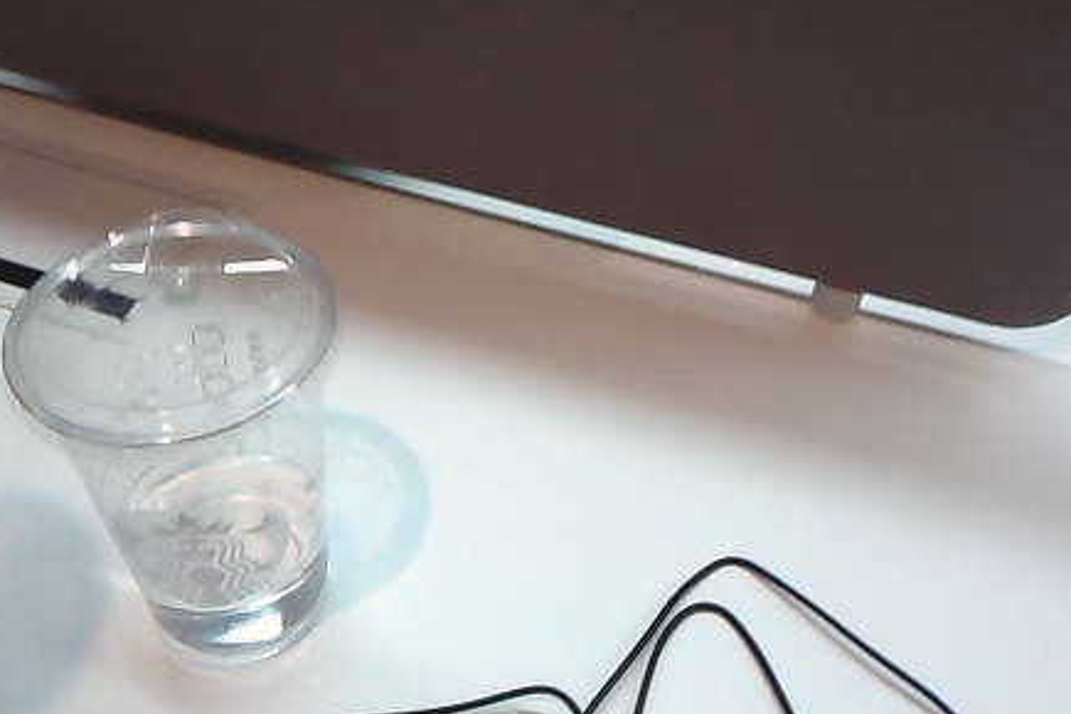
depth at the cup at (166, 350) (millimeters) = 325
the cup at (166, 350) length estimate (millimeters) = 145
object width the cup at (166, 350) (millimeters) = 83
